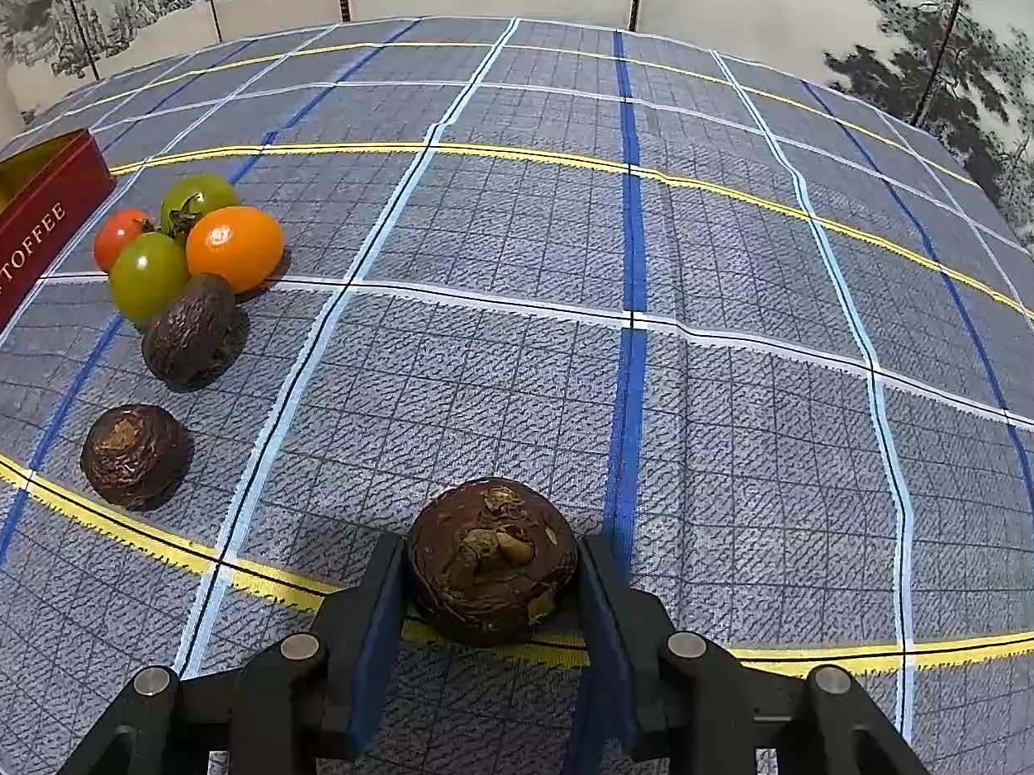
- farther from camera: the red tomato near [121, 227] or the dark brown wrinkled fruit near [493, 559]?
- The red tomato.
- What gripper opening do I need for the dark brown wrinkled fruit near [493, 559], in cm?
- 3.7 centimetres.
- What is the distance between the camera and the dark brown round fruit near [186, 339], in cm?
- 13.8 centimetres.
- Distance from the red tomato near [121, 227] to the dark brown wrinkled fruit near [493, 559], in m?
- 0.216 metres.
